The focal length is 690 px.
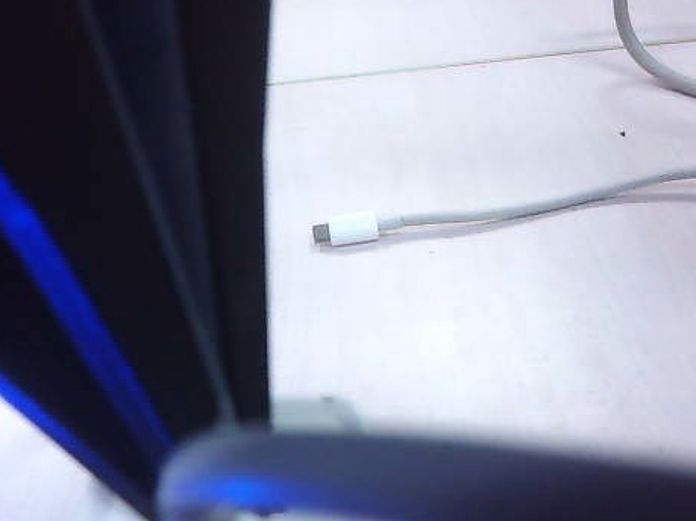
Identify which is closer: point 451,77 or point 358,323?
point 358,323

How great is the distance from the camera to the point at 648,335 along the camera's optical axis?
231mm

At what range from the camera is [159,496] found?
0.065m

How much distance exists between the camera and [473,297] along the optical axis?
0.252m

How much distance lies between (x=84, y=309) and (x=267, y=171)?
284 millimetres

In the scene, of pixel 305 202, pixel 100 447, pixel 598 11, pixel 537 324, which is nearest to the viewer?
pixel 100 447

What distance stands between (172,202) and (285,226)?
238 mm

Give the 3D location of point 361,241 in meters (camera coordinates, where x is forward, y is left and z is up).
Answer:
(0.283, -0.006, 0.008)

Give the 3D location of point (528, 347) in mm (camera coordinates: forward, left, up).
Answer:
(231, -60, -29)

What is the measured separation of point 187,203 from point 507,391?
17.6cm

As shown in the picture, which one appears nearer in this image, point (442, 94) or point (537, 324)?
point (537, 324)

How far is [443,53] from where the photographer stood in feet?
1.355

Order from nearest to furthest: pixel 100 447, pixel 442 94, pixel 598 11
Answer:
pixel 100 447 → pixel 442 94 → pixel 598 11

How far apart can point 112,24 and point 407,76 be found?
1.171 ft

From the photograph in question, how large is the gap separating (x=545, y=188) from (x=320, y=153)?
0.355 feet

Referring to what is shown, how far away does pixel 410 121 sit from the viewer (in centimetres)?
35.5

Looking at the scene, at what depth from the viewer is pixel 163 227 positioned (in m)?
0.059

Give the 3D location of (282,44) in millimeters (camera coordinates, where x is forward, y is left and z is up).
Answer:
(450, 42, 140)

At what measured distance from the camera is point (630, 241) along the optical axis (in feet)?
0.876

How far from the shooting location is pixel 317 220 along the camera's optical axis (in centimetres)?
29.9

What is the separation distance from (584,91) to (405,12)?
0.517 ft

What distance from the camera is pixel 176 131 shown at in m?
0.059

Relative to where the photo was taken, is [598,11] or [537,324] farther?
[598,11]
